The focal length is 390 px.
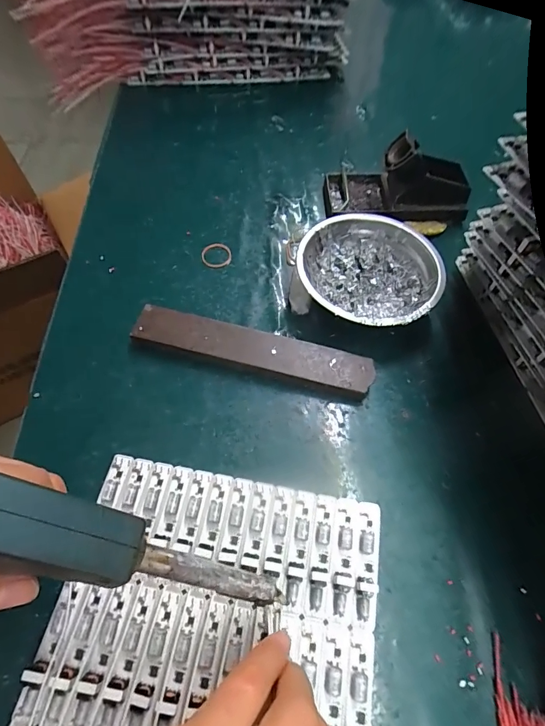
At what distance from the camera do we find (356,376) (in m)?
0.31

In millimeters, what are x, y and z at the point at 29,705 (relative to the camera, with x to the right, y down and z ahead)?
(-132, 186, 210)

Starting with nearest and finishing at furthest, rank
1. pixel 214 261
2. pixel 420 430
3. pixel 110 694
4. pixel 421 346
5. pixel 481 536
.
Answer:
pixel 110 694, pixel 481 536, pixel 420 430, pixel 421 346, pixel 214 261

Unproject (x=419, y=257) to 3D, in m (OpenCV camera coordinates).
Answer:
(0.136, -0.098, 0.357)

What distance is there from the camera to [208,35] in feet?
1.60

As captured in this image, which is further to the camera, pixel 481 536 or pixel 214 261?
pixel 214 261

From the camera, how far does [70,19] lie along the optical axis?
46.2 centimetres

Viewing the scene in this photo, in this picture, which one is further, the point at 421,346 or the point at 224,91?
the point at 224,91

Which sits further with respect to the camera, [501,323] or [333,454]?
[501,323]

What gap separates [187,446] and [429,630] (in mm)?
198

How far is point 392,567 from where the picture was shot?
254mm

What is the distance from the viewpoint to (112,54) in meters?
0.56

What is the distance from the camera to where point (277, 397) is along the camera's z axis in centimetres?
31.5

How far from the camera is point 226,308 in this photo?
1.184 ft

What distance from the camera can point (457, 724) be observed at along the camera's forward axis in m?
0.22

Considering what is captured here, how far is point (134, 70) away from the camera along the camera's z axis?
561 millimetres

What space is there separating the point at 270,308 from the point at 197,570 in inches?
9.18

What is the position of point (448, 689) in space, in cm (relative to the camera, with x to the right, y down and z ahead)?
(10.2, 18.9, 22.3)

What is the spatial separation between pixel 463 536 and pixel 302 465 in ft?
0.39

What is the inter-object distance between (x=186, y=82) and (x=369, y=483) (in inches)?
23.53

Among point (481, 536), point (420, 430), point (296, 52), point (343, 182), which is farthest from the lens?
point (296, 52)

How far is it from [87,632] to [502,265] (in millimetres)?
382

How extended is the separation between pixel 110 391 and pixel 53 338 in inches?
2.84
